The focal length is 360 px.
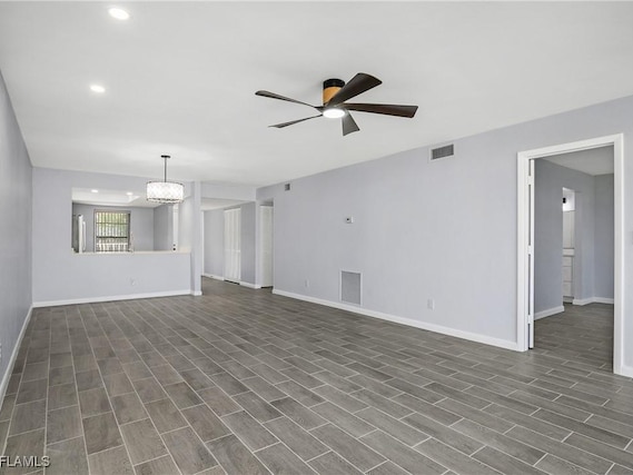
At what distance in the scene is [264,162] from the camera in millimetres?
6102

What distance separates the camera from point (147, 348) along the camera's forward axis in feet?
13.4

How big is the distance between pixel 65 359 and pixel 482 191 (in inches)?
193

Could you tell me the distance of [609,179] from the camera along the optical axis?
6.68 m

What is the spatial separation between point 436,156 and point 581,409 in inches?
127

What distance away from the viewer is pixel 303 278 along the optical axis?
7409 mm

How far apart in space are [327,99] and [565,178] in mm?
5311

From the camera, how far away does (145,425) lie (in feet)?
7.94

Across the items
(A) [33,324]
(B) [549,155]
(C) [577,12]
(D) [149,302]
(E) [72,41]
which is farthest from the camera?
(D) [149,302]

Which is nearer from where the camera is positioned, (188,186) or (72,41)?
(72,41)

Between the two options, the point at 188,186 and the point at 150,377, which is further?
the point at 188,186

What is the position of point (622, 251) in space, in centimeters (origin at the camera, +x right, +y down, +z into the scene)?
(277, 13, 318)

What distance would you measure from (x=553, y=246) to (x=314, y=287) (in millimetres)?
4215

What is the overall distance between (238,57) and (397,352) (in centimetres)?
321

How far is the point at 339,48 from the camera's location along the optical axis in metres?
2.43

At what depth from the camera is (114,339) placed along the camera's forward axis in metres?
4.48

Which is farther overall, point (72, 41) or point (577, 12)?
point (72, 41)

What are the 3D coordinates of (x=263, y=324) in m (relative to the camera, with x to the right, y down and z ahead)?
(-0.77, 1.25, 5.26)

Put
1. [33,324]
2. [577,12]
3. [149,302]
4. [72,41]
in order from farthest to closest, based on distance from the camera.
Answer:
[149,302]
[33,324]
[72,41]
[577,12]

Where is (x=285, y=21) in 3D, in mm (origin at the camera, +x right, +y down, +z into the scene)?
(-182, -1276, 2147)

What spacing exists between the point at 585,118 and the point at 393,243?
276 centimetres

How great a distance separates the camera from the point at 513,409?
8.43ft

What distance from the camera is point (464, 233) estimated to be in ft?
14.6
